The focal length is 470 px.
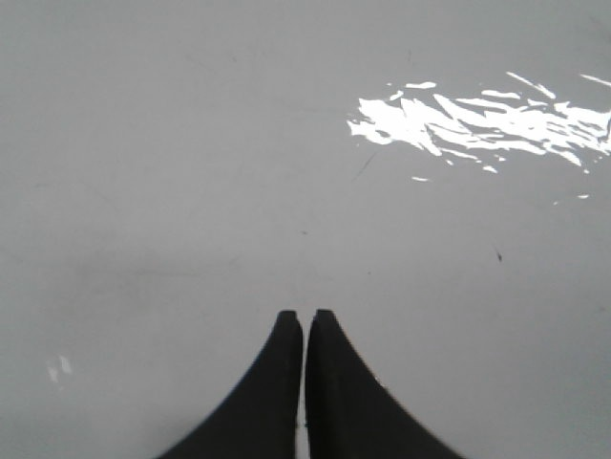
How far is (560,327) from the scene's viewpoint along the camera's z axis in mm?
184

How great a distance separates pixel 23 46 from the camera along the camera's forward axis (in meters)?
0.211

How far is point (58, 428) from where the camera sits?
170 mm

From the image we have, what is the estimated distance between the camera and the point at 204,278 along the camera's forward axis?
18.8 centimetres

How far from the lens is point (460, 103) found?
207mm

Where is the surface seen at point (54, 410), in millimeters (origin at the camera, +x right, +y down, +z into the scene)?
(-91, 72, 172)

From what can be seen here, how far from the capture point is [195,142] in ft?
0.665

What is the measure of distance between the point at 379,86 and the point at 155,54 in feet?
0.331

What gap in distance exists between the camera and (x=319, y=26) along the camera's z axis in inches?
8.48

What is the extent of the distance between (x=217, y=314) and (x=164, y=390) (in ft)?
0.107

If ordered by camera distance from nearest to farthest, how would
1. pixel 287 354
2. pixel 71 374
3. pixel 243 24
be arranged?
pixel 287 354 < pixel 71 374 < pixel 243 24

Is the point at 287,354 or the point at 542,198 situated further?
the point at 542,198

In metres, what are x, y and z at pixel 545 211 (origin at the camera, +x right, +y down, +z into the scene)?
(0.099, 0.001, 0.196)

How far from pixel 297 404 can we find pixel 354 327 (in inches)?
4.33

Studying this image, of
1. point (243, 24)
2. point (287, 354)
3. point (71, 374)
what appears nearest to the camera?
point (287, 354)

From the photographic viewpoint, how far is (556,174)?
19.9cm

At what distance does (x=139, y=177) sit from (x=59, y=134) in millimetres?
39

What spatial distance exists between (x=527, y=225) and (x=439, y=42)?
8.9 cm

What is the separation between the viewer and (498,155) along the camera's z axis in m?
0.202

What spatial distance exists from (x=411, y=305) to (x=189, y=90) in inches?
5.19

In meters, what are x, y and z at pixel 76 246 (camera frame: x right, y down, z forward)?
(-0.091, 0.014, 0.189)

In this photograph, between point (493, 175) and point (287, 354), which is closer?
point (287, 354)
